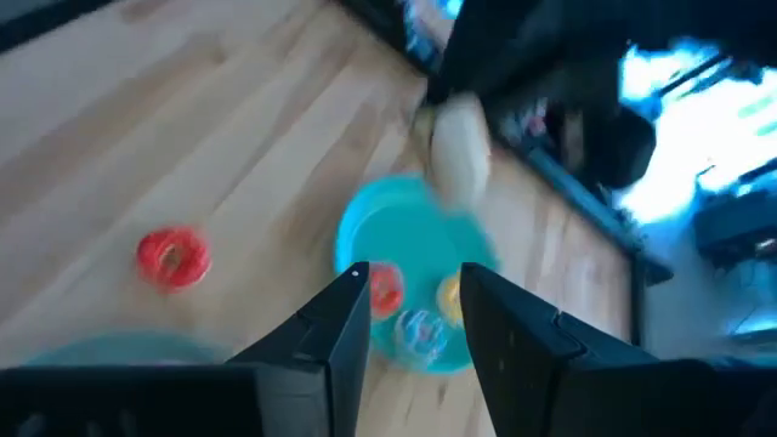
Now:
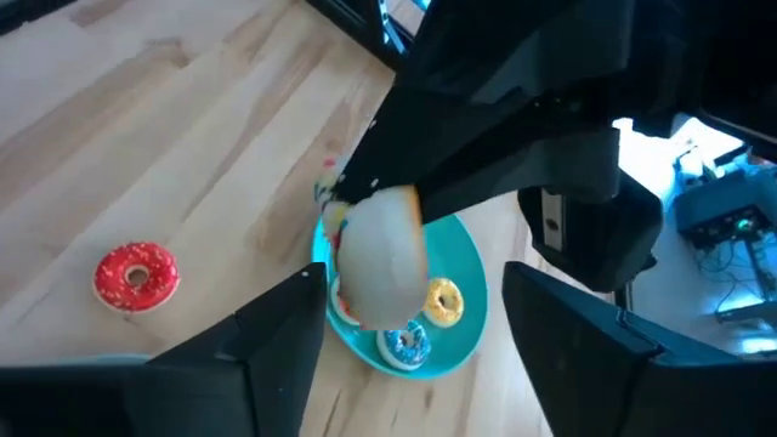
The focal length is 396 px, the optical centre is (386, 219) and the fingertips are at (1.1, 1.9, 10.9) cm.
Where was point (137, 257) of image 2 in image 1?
[175, 239]
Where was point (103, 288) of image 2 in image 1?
[144, 264]
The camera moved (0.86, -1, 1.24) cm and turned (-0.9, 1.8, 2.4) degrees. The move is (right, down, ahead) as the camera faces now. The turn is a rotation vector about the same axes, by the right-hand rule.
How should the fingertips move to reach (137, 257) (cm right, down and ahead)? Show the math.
Match in image 1: (175, 239)
Lens distortion: small
Without the rotation = (175, 239) rotated by (0.9, -1.8, -2.4) degrees = (160, 242)
Shift in x = 160 - 137 = 23 px
Pixels from centre = 160 - 386 = -226 px
Depth = (focal length * move right - pixels from centre * move ahead) / shift = (396 * 0.86 - (-226) * 1.24) / 23 = (340.56 - (-280.24)) / 23 = 620.8 / 23 = 27.0 cm
Right of the camera ~ -17.2 cm
Down from the camera ~ 2.6 cm
Offset = (right, down, depth) - fingertips = (-17.2, 2.6, 27.0) - (1.1, 1.9, 10.9) = (-18.3, 0.7, 16.1) cm
Would closing now pinch that exact spot? no
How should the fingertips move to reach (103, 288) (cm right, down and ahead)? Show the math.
Match in image 1: (144, 264)
Lens distortion: small
Without the rotation = (144, 264) rotated by (0.9, -1.8, -2.4) degrees = (129, 269)
Shift in x = 129 - 103 = 26 px
Pixels from centre = 129 - 386 = -257 px
Depth = (focal length * move right - pixels from centre * move ahead) / shift = (396 * 0.86 - (-257) * 1.24) / 26 = (340.56 - (-318.68)) / 26 = 659.24 / 26 = 25.4 cm
Right of the camera ~ -18.4 cm
Down from the camera ~ 4.5 cm
Offset = (right, down, depth) - fingertips = (-18.4, 4.5, 25.4) - (1.1, 1.9, 10.9) = (-19.5, 2.6, 14.5) cm
Would closing now pinch that exact spot? no
